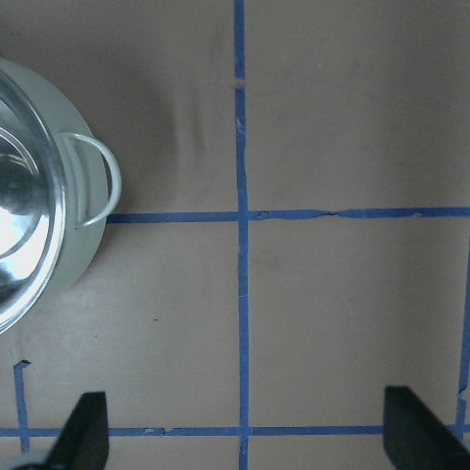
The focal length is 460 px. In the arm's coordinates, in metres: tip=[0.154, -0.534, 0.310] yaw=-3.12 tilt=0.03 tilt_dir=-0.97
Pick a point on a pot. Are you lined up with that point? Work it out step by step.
Pot: pixel (3, 198)
Going straight down, the gripper lands at: (225, 264)
Offset right in the picture ~ -0.205 m
Offset up in the picture ~ 0.073 m
Picture right, in the arm's axes = (cos(yaw), sin(yaw)) = (cos(-3.12), sin(-3.12)) = (-1.000, -0.022)
Picture up, in the arm's axes = (-sin(yaw), cos(yaw)) = (0.022, -1.000)
Move = offset right * picture right + offset up * picture up = -0.205 * (-1.000, -0.022) + 0.073 * (0.022, -1.000) = (0.207, -0.068) m
Target = tip + move = (0.154, -0.534) + (0.207, -0.068) = (0.361, -0.602) m
Distance to move = sqrt(0.207**2 + (-0.068)**2) = 0.218 m
Lined up (within 0.02 m)? 0.218 >= 0.02, so no
